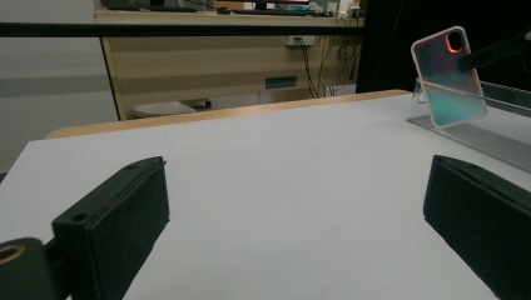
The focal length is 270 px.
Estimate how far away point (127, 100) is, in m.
1.321
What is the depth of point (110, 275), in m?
0.064
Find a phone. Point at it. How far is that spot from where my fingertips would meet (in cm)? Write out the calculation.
Where the fingertips would meet: at (288, 168), depth ≈ 11.4 cm
Phone: at (450, 86), depth ≈ 41.7 cm
Ahead = object depth - fingertip depth = 41.7 - 11.4 = 30.3 cm
Right of the fingertips ≈ 27.6 cm
Down from the fingertips ≈ -10.6 cm
Total distance = √(ahead² + right² + down²) = √(30.3² + 27.6² + (-10.6)²) = 42.3 cm
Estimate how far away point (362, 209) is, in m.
0.257
